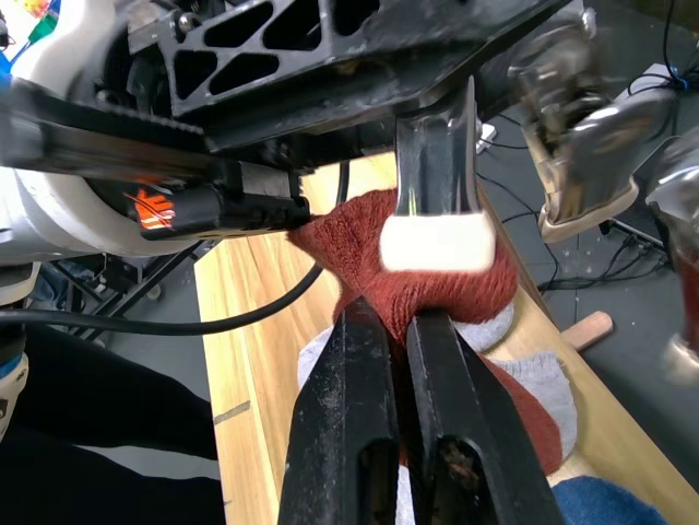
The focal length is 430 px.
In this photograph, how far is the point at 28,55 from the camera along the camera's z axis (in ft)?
0.317

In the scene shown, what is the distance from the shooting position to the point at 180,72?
8.2 cm

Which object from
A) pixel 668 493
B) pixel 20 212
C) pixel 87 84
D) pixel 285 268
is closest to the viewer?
pixel 87 84

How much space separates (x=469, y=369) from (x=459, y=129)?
42 millimetres

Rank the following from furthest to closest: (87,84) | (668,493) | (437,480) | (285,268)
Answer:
(285,268), (668,493), (87,84), (437,480)

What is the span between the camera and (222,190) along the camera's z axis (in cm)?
9.1

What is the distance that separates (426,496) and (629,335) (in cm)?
99.7

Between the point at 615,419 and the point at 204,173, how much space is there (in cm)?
26.1

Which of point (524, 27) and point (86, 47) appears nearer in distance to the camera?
point (524, 27)

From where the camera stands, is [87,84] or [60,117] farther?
[87,84]

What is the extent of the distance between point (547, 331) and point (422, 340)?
241 millimetres

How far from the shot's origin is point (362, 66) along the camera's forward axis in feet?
0.231

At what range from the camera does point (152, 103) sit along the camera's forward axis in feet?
0.308

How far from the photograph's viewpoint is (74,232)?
112 millimetres

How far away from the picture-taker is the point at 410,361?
0.236 feet

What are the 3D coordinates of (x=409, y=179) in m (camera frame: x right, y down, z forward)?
(0.011, -0.016, 0.083)

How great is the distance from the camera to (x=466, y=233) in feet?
0.266

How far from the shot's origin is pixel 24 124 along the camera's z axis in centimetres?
6.3

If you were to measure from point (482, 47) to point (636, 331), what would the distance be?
3.280 feet

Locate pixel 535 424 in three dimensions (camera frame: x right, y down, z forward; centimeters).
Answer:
(4.4, 3.9, 10.2)

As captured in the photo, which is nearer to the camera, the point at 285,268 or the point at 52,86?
the point at 52,86

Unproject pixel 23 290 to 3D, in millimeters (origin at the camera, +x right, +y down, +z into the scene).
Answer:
(-149, 13, 192)

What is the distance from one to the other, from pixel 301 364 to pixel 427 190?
300 mm
